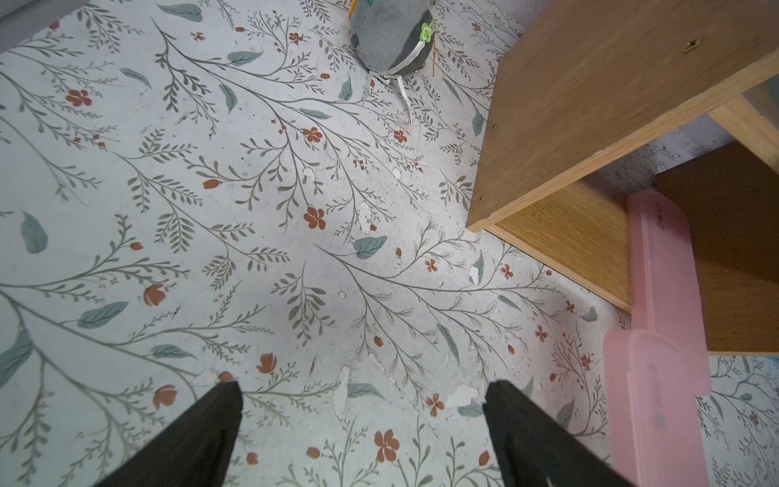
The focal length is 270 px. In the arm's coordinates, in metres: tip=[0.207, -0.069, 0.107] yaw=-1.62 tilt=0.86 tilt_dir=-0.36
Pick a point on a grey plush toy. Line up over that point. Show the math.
Grey plush toy: pixel (393, 36)
Where the gripper would land: (322, 370)
Gap right in the picture ≈ 0.040 m
Gap up in the picture ≈ 0.252 m
Picture right, in the arm's axes = (cos(yaw), sin(yaw)) = (cos(-1.62), sin(-1.62)) = (-0.049, -0.999)
Picture up, in the arm's axes = (-sin(yaw), cos(yaw)) = (0.999, -0.049)
Move = gap right * picture right + gap up * picture up = 0.040 * (-0.049, -0.999) + 0.252 * (0.999, -0.049) = (0.250, -0.052) m
Goal = tip + move = (0.207, -0.069) + (0.250, -0.052) = (0.457, -0.121) m
Distance to move = sqrt(0.250^2 + (-0.052)^2) = 0.255 m
Lined up before moving (within 0.02 m)? 0.255 >= 0.02, so no
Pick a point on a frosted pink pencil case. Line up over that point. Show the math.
Frosted pink pencil case: pixel (663, 279)
Where the gripper would land: (322, 370)
Gap right in the picture ≈ 0.354 m
Gap up in the picture ≈ 0.074 m
Picture right, in the arm's axes = (cos(yaw), sin(yaw)) = (cos(-1.62), sin(-1.62)) = (-0.049, -0.999)
Picture up, in the arm's axes = (-sin(yaw), cos(yaw)) = (0.999, -0.049)
Move = gap right * picture right + gap up * picture up = 0.354 * (-0.049, -0.999) + 0.074 * (0.999, -0.049) = (0.057, -0.357) m
Goal = tip + move = (0.207, -0.069) + (0.057, -0.357) = (0.264, -0.426) m
Distance to move = sqrt(0.057^2 + (-0.357)^2) = 0.362 m
Lined up before moving (within 0.02 m)? 0.362 >= 0.02, so no
